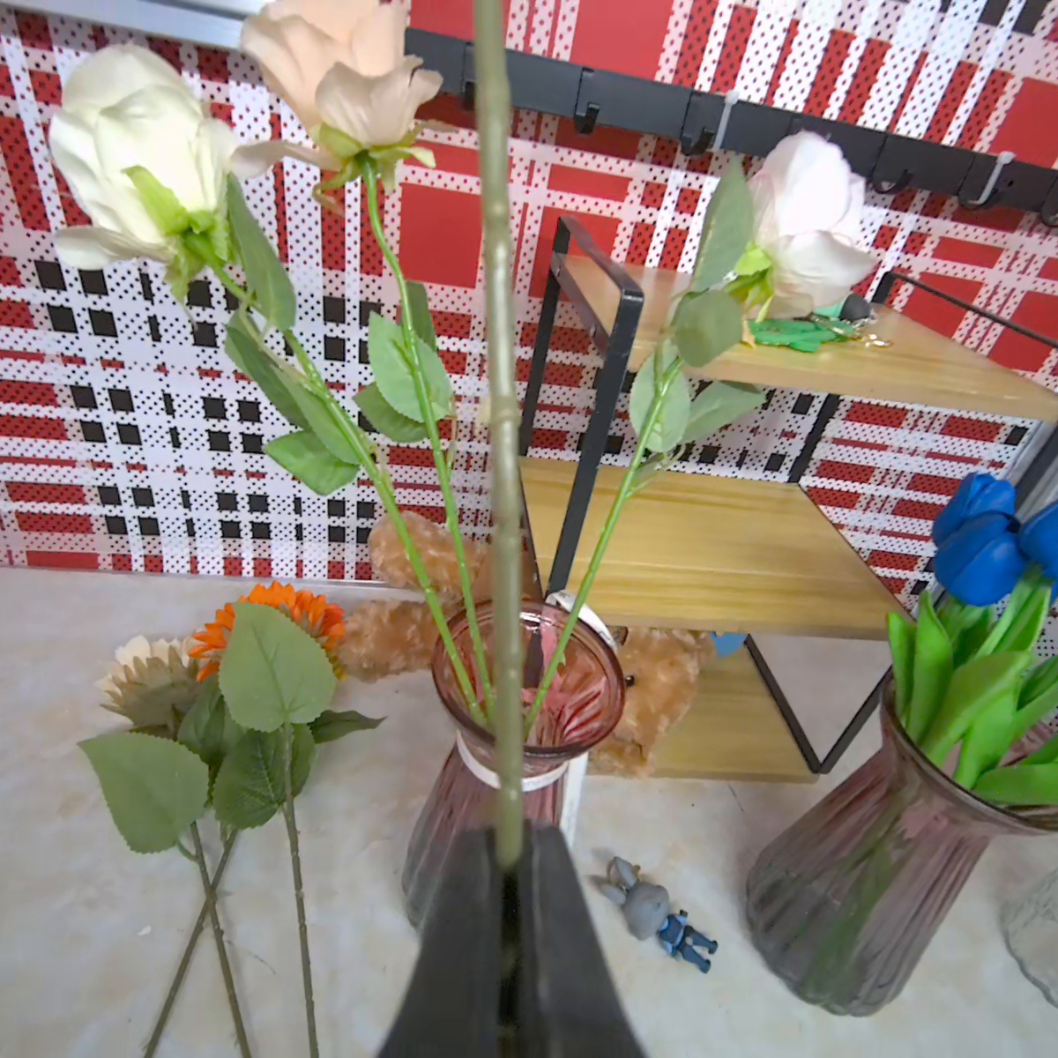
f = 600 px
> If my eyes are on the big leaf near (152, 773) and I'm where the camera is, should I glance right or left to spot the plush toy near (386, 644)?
right
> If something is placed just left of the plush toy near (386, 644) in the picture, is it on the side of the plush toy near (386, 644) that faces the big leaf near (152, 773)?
yes
